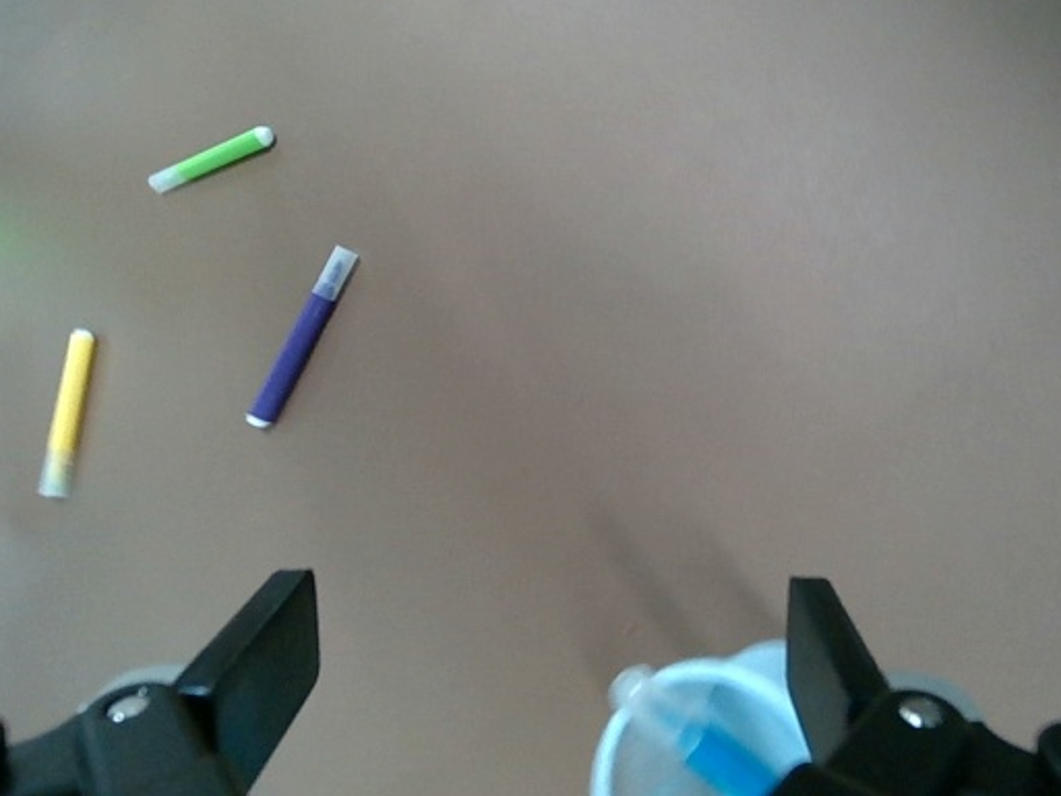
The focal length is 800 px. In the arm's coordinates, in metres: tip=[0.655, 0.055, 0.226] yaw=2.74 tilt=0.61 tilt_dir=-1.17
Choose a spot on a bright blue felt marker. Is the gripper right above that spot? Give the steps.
Bright blue felt marker: at (321, 304)
Spot straight below the gripper: (815, 563)
Error right in the image ≈ -0.310 m
Error up in the image ≈ 0.164 m
Image right, in the arm's axes = (cos(yaw), sin(yaw)) = (cos(2.74), sin(2.74)) = (-0.920, 0.391)
Image up, in the arm's axes = (-sin(yaw), cos(yaw)) = (-0.391, -0.920)
Move = error right × image right + error up × image up = -0.310 × (-0.920, 0.391) + 0.164 × (-0.391, -0.920) = (0.221, -0.272) m
Target = tip + move = (0.655, 0.055) + (0.221, -0.272) = (0.876, -0.217) m
Length of the move = √(0.221² + (-0.272)²) = 0.350 m
Lined up (within 0.02 m)? 0.350 ≥ 0.02, so no
